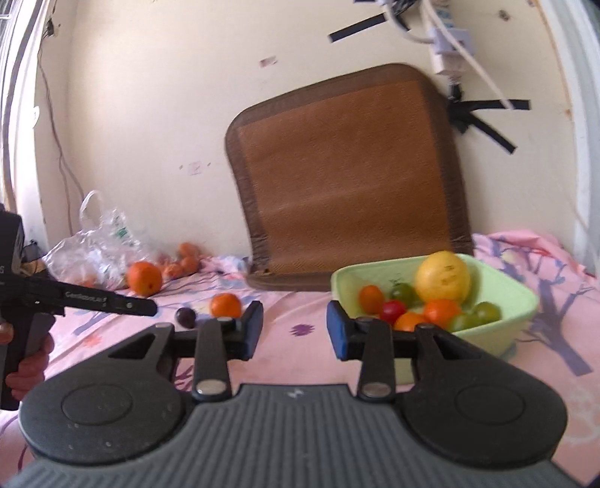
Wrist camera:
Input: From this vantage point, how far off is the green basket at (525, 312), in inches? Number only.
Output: 6.0
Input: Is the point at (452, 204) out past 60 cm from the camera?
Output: No.
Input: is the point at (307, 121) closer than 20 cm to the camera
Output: No.
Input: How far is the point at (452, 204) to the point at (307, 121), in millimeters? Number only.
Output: 270
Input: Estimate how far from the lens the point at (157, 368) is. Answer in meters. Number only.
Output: 0.062
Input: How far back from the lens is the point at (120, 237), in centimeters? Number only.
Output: 55.8
